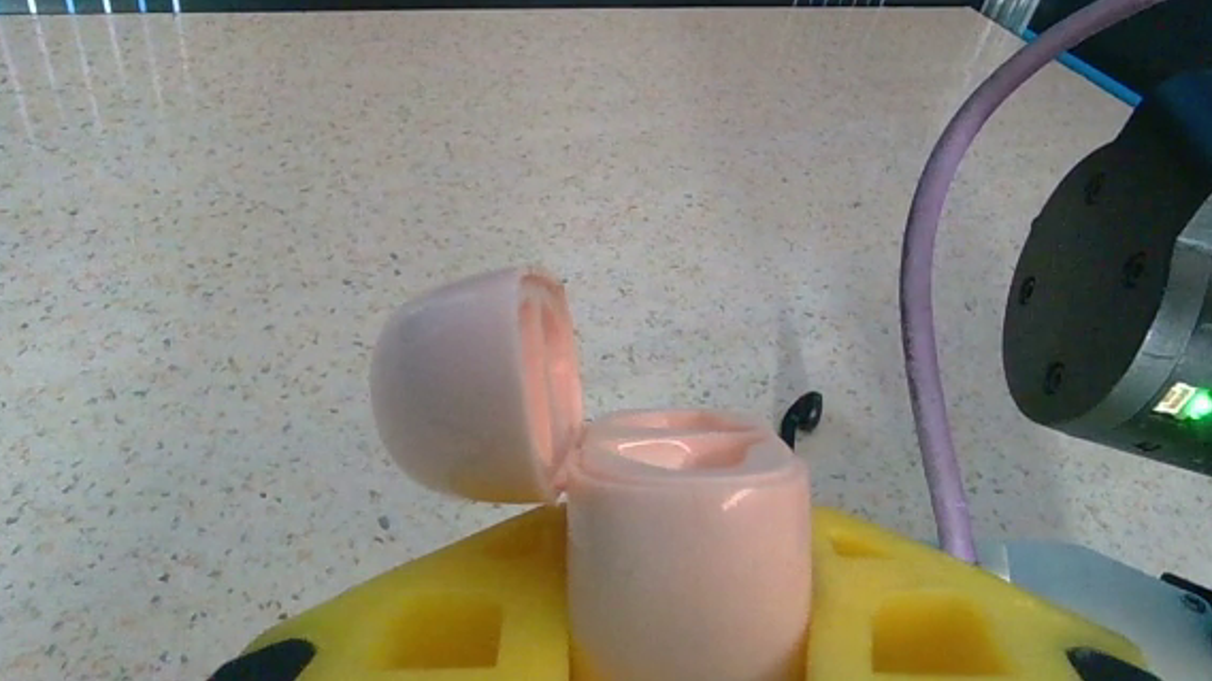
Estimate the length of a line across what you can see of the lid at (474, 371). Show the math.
True size ≈ 1.7 cm
Edge pixels: (468, 280), (483, 499)
Apparent size = sqrt((483 - 468)^2 + (499 - 280)^2) = 220 px
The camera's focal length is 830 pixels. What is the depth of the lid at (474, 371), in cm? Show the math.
Depth = focal length * true size / apparent size = 830 * 1.7 / 220 = 6.4 cm
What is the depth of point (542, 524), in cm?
8.0
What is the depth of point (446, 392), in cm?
6.3
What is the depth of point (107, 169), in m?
0.392
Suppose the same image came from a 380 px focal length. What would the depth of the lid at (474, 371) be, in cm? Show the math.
Depth = focal length * true size / apparent size = 380 * 1.7 / 220 = 2.9 cm
